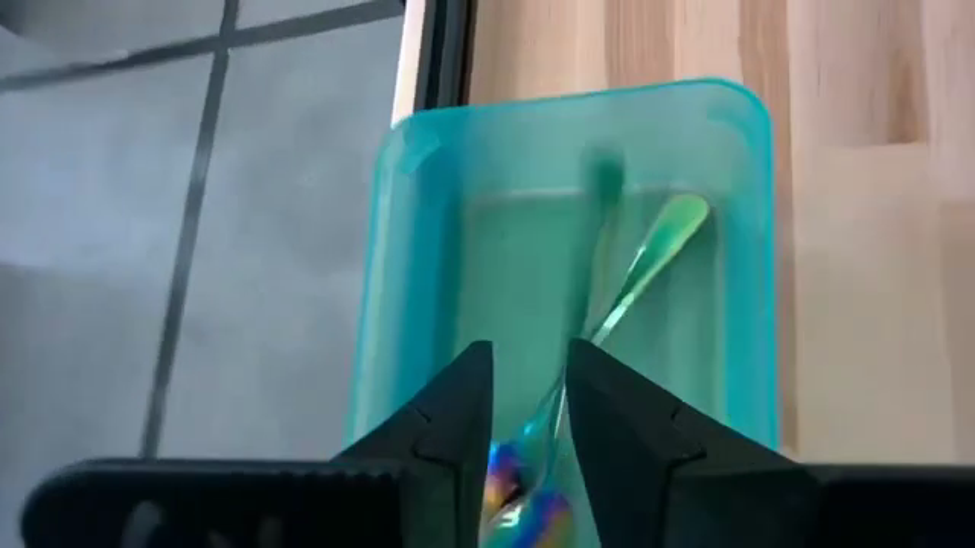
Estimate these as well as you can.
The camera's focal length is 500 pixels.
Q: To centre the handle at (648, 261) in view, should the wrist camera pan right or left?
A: right
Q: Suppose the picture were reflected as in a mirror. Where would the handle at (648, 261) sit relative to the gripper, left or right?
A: left
